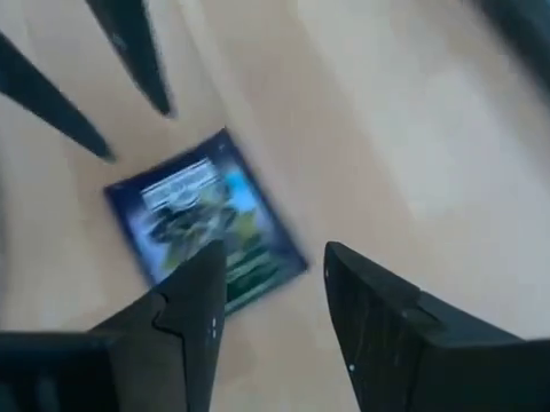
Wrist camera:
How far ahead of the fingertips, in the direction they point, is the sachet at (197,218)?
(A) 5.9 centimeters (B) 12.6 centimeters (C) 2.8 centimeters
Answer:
A
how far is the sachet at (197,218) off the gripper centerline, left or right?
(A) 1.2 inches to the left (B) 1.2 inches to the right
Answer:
A
